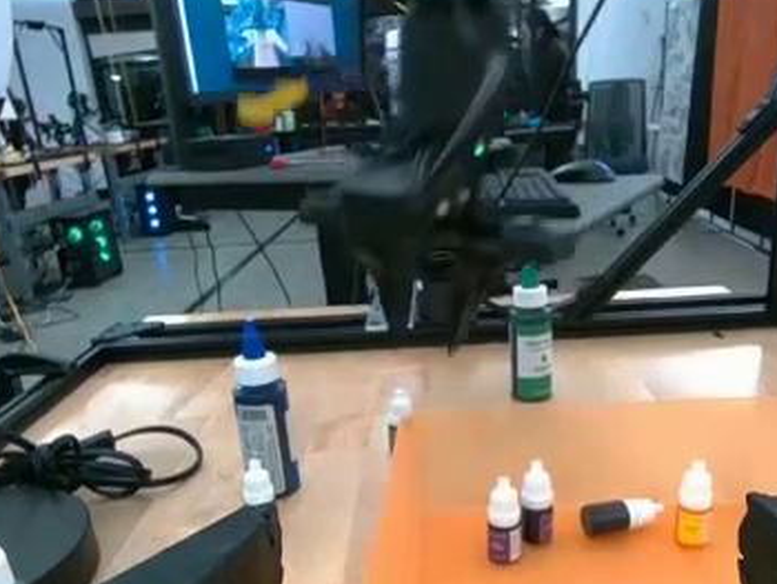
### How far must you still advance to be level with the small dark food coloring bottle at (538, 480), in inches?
About 10.5 in

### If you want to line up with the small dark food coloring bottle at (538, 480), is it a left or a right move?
Right

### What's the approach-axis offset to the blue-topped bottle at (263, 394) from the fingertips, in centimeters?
About 32.7 cm

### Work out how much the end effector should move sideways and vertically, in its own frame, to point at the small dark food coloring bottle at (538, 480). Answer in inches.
Right: 1.8 in, down: 5.1 in

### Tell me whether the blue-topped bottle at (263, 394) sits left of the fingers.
Yes

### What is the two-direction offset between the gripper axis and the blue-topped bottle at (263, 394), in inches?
Left: 4.8 in, down: 4.0 in

